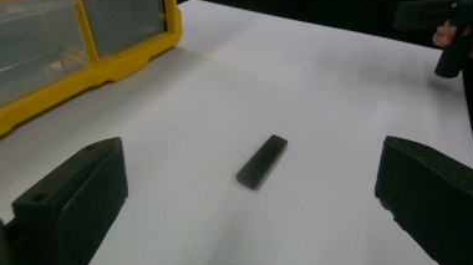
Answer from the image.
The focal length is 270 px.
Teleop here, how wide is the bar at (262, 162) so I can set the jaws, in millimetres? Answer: 16 millimetres
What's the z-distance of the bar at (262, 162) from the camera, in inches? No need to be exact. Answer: 9 inches
